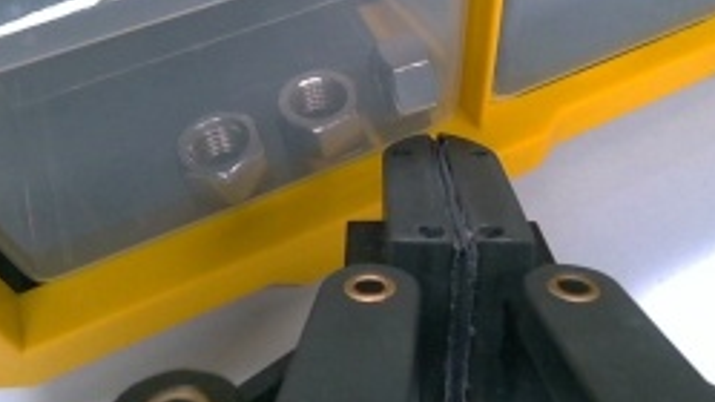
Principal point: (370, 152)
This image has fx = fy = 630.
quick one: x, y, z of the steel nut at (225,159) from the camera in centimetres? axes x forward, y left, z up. 14.3, 3.3, -0.2
